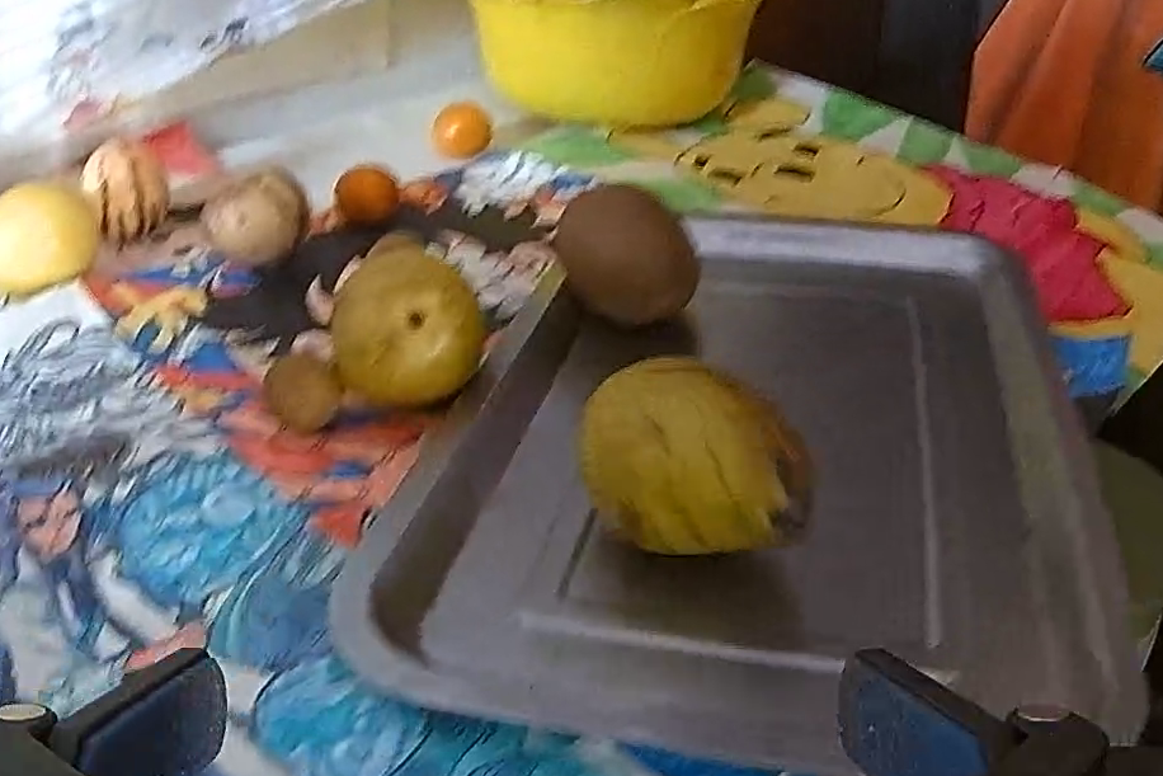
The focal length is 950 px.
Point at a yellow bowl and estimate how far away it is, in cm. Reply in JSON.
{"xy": [604, 50], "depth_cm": 51.6}
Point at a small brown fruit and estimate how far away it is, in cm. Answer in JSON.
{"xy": [306, 389], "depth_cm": 30.9}
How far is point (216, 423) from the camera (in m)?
0.318
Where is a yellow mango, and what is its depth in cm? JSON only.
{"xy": [693, 459], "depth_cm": 22.5}
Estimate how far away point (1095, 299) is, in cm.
40.9
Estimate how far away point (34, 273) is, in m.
0.380
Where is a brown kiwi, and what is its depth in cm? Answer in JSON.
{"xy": [630, 255], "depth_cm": 35.2}
